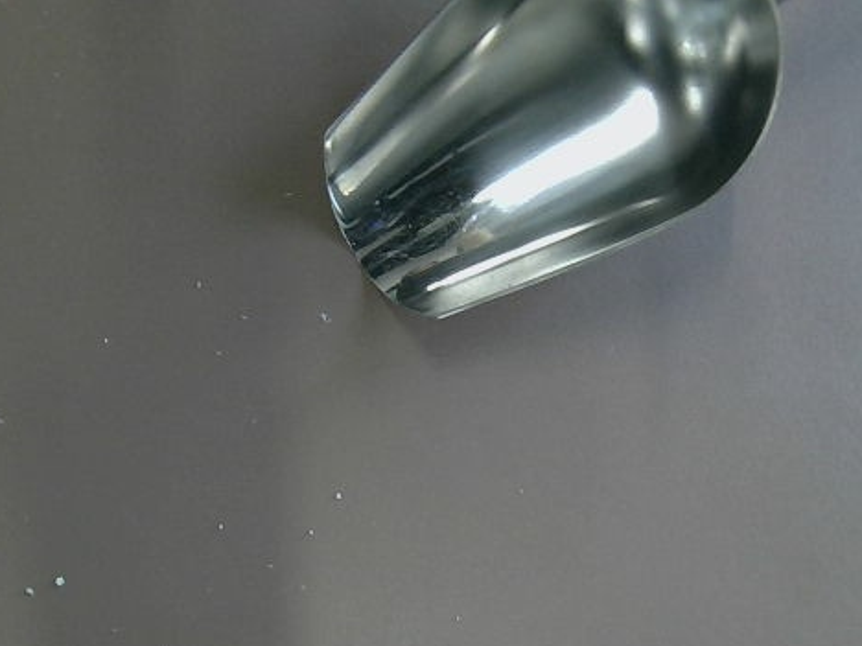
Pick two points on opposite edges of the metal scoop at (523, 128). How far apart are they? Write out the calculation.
Actual size: about 14.9 cm
Edge pixels: (333, 203), (779, 28)
Apparent size = sqrt((779 - 333)^2 + (203 - 28)^2) = 479 px
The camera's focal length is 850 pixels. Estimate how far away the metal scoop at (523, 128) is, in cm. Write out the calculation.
Depth = focal length * actual size / apparent size = 850 * 14.9 / 479 = 26.4 cm
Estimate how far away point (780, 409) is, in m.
0.309
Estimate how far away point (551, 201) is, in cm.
27.5
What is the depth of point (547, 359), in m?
0.303
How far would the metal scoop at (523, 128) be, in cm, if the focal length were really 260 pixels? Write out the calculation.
Depth = focal length * actual size / apparent size = 260 * 14.9 / 479 = 8.1 cm
